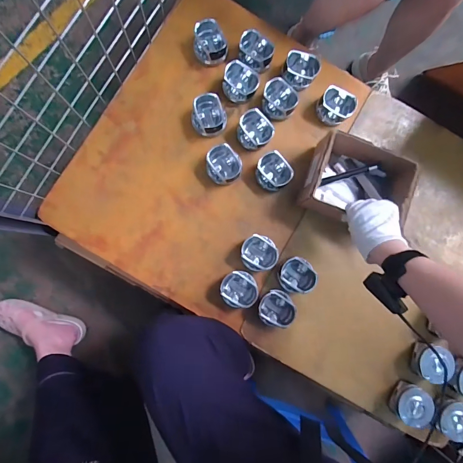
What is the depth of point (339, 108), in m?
0.663
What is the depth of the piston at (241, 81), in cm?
68.3
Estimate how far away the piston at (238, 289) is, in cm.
66.4
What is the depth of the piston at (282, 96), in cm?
69.1
